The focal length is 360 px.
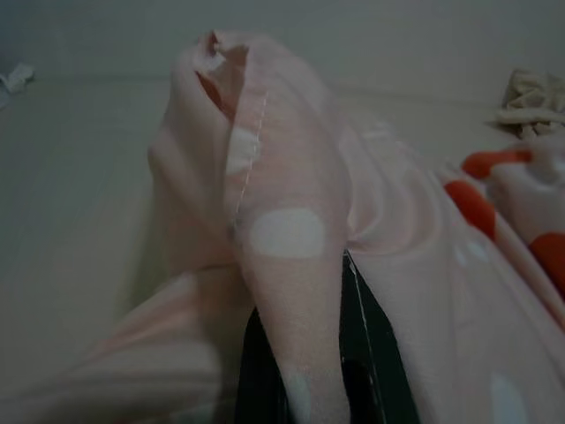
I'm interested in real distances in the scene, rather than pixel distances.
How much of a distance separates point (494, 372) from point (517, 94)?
1.054 m

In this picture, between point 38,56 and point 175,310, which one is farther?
point 38,56

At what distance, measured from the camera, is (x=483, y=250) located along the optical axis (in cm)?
16.6

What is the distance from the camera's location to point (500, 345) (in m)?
0.113

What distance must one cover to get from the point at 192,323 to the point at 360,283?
2.07 inches

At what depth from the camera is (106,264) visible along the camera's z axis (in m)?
0.399

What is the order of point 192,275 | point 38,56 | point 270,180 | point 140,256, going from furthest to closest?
point 38,56, point 140,256, point 192,275, point 270,180

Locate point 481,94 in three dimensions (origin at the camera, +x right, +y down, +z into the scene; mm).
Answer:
(514, -307, 937)

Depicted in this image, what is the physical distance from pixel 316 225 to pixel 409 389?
0.034 metres

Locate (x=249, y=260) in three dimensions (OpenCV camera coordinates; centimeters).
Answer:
(-0.7, 1.0, 7.0)

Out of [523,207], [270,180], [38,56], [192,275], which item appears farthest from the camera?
[38,56]

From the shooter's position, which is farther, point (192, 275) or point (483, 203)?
point (483, 203)

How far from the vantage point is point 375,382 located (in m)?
0.060

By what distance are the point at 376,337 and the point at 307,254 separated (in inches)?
0.78

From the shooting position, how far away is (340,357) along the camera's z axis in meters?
0.064

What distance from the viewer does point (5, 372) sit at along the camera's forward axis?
0.993 feet

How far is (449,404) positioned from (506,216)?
0.150 metres

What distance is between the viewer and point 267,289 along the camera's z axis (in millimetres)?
66

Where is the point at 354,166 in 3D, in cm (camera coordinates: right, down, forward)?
(2.9, -1.9, 15.3)

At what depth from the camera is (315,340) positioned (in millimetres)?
63

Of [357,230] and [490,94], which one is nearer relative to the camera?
[357,230]

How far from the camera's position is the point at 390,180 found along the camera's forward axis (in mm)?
167
